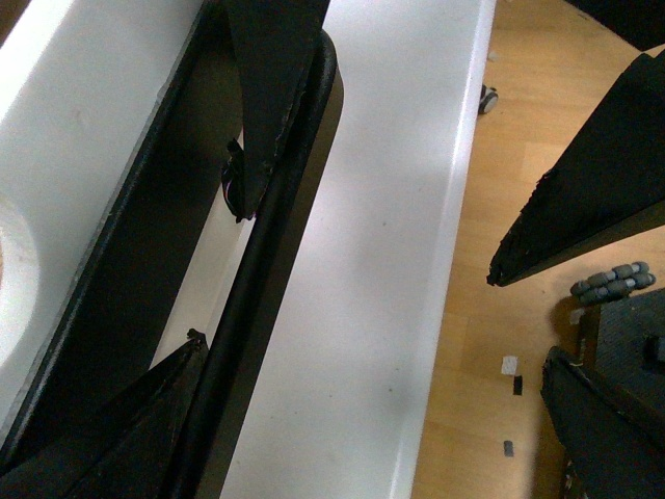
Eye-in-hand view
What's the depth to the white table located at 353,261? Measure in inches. ~9.9 in.
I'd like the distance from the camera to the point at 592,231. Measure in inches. ~4.1 in.
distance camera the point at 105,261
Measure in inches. ~3.6 in.
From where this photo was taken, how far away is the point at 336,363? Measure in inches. ~9.3 in.
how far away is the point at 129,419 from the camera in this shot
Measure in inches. ~2.8 in.
